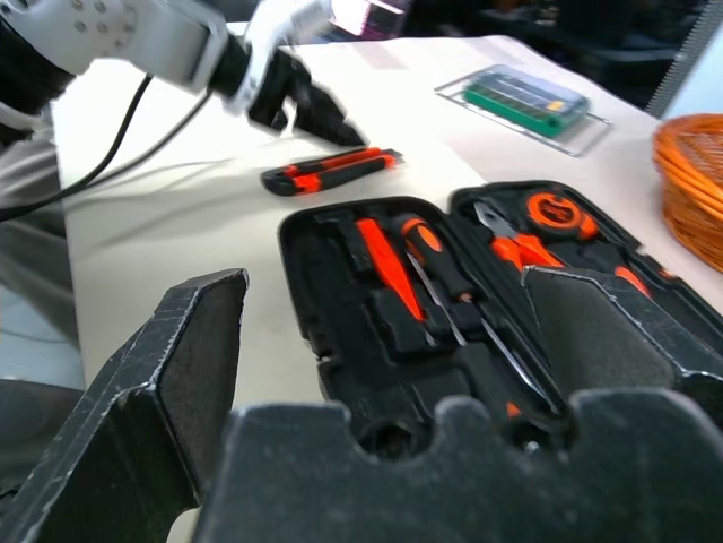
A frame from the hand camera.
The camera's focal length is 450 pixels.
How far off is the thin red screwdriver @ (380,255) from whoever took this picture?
0.326 metres
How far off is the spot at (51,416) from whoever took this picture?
0.370 metres
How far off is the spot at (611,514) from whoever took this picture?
0.038 metres
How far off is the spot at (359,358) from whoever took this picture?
0.267 metres
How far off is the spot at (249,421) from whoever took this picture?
0.049 metres
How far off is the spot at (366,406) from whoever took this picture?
0.241 metres
